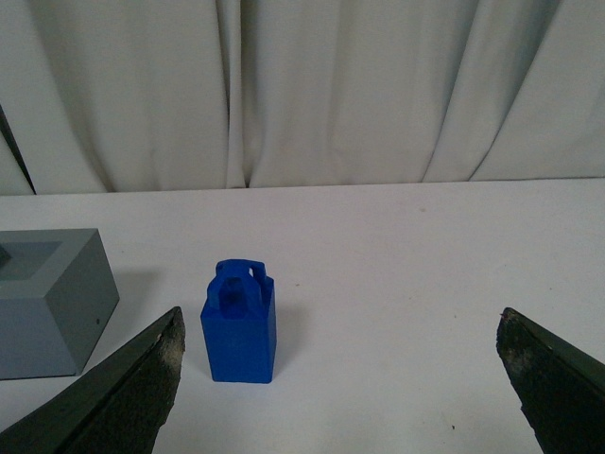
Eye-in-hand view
point <496, 31> z distance from camera = 18.6 inches
line length point <574, 362> to point <496, 31> = 20.5 inches
depth reading for point <278, 81> = 19.1 inches
point <574, 362> z distance from camera = 3.0 inches
lens-to-point <287, 305> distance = 14.5 inches
